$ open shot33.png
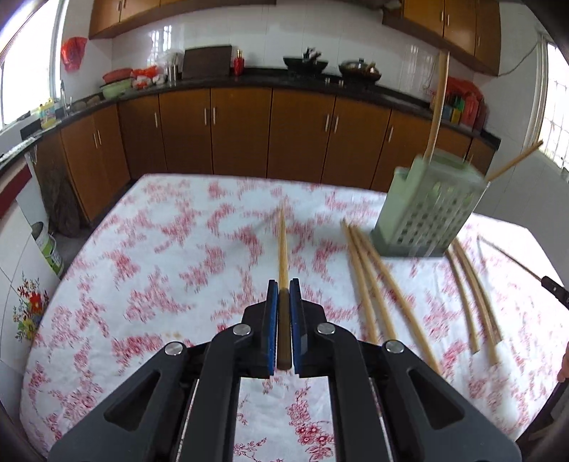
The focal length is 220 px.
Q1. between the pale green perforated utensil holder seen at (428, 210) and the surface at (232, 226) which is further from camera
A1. surface at (232, 226)

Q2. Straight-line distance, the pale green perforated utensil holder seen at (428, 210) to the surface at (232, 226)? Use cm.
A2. 25.6

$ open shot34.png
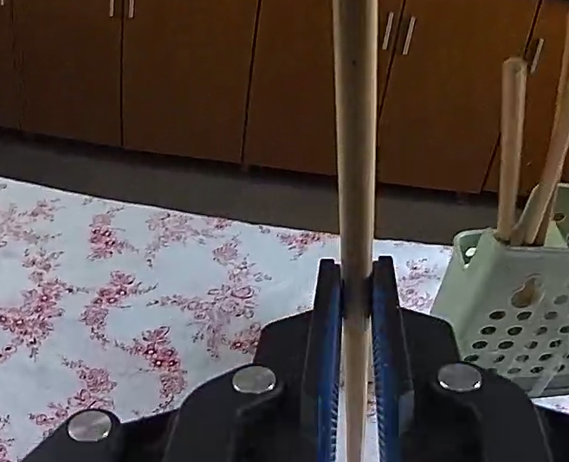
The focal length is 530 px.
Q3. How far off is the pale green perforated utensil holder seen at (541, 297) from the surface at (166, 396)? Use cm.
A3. 23.4

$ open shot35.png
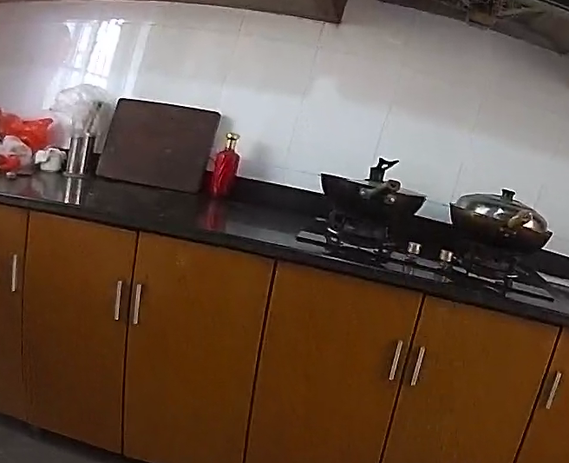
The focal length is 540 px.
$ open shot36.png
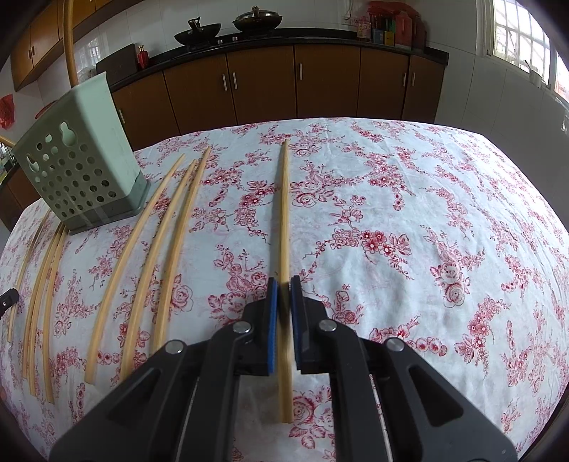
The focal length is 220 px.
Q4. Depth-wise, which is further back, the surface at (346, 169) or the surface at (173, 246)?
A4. surface at (346, 169)

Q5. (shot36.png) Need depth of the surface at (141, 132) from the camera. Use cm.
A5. 110.0

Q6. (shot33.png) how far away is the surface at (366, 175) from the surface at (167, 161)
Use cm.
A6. 145.2

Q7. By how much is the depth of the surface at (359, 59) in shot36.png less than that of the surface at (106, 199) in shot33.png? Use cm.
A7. 24.8

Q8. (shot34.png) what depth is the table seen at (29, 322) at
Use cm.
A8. 35.1

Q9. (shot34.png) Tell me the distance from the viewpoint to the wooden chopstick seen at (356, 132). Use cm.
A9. 9.2

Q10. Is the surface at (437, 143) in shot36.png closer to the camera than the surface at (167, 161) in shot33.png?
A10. yes

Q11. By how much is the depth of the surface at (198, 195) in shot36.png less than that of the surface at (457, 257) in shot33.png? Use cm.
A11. 9.7

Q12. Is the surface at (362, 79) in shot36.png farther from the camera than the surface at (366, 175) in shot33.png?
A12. no

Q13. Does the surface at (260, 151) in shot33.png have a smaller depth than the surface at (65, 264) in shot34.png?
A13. no

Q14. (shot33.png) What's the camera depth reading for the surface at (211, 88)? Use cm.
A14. 108.9

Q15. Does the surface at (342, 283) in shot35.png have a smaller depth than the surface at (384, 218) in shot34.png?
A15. yes

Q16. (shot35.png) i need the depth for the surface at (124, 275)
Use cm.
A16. 141.3

